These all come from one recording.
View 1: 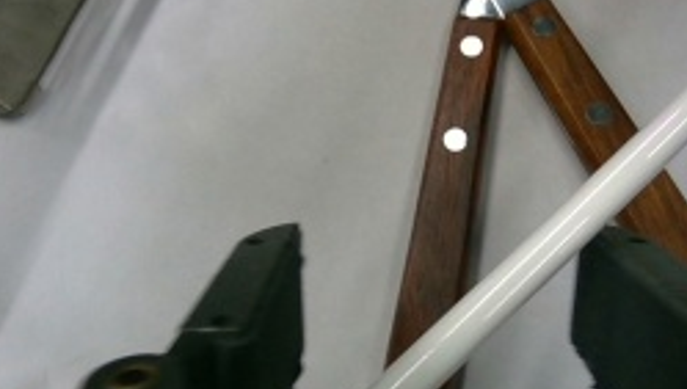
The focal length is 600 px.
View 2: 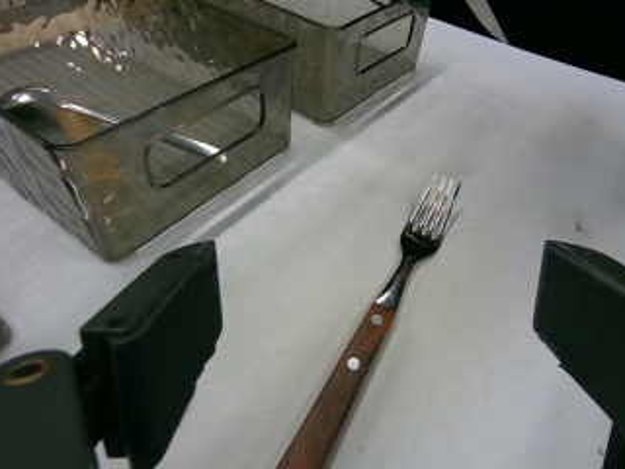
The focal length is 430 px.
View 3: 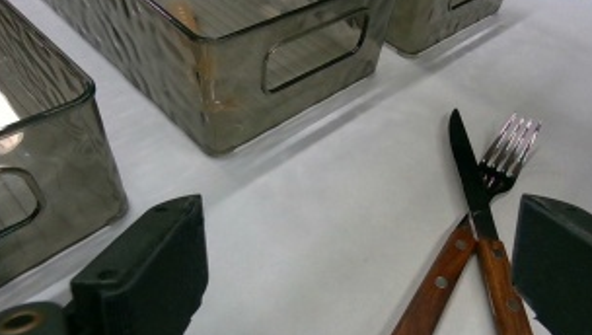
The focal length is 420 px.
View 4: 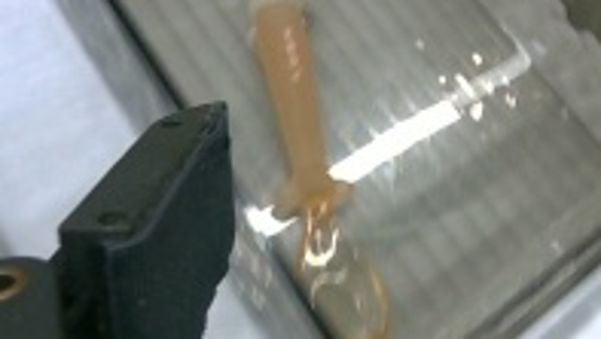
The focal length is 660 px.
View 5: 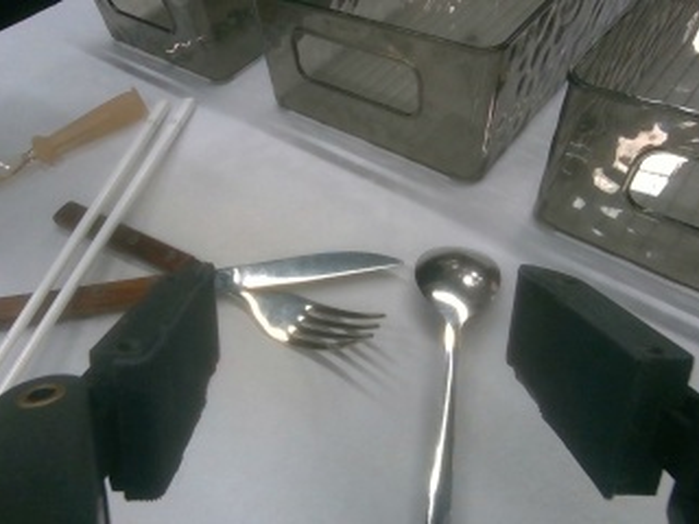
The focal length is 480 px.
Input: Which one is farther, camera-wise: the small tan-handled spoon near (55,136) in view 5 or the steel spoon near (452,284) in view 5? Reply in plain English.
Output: The small tan-handled spoon.
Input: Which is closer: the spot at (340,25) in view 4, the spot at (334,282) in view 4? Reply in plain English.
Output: That's the spot at (334,282) in view 4.
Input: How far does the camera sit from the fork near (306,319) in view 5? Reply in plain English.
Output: The fork near (306,319) in view 5 sits about 211 millimeters away.
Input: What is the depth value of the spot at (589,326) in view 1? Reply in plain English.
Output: The spot at (589,326) in view 1 sits about 90 millimeters away.
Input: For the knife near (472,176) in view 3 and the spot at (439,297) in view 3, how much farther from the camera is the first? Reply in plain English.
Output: It's 56 millimeters farther away.
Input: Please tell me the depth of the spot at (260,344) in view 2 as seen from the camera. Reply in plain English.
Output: Around 207 millimeters.
